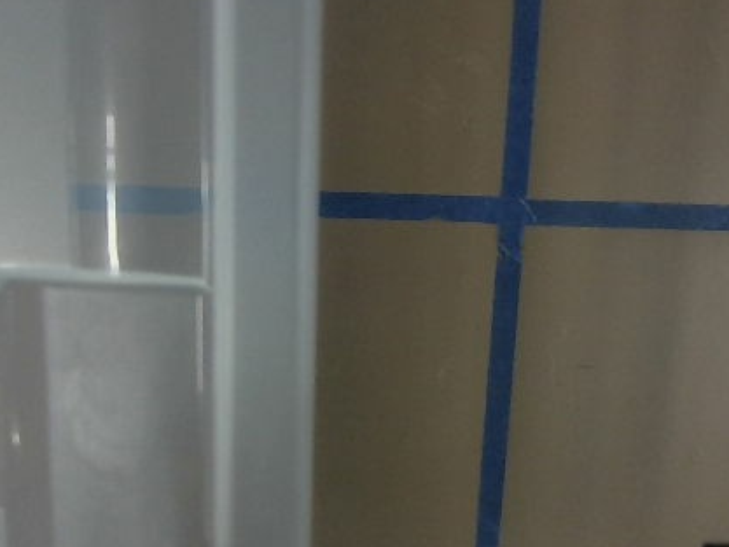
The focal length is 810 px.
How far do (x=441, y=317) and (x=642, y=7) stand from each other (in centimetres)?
13.6

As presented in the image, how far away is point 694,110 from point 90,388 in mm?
250

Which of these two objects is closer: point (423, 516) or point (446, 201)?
point (446, 201)

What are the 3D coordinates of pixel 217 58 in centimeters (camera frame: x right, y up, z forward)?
(-5.3, 7.8, 29.5)

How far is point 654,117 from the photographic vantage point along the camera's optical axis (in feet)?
0.982

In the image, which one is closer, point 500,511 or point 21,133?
point 21,133

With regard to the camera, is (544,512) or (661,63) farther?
(544,512)

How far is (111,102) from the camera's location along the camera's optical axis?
11.76 inches

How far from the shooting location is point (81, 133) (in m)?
0.301

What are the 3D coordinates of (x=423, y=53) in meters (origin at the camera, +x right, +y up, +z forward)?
(0.022, 0.080, 0.295)

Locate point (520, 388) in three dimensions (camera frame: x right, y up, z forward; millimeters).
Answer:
(62, -46, 322)

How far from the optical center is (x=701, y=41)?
29.4 centimetres

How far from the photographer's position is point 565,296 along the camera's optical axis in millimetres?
314

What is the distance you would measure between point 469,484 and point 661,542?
3.38 inches

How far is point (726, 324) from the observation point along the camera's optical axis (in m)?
0.316

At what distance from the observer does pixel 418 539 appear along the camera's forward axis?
33.6 cm

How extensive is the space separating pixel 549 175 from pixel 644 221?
41mm

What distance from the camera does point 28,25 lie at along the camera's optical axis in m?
0.293

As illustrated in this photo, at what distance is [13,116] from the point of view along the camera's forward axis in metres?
0.300

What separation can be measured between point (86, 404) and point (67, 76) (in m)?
0.122

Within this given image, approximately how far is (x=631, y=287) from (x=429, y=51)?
0.119 m
